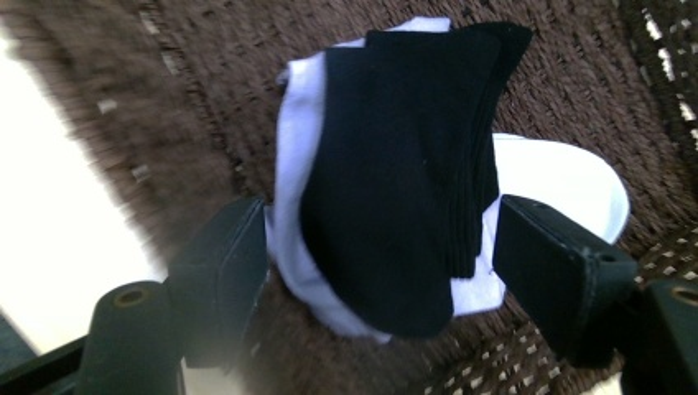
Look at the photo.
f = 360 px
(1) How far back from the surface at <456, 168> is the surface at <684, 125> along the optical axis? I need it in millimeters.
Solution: 33mm.
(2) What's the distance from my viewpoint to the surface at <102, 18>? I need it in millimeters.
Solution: 139mm.
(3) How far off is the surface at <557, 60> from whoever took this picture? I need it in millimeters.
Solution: 213mm.
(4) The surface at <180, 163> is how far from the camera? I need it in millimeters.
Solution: 140mm.
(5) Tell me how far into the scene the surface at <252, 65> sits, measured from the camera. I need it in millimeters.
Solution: 204mm.
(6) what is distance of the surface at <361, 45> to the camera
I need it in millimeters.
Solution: 196mm.
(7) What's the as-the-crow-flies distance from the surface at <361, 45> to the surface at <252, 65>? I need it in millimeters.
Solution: 63mm.
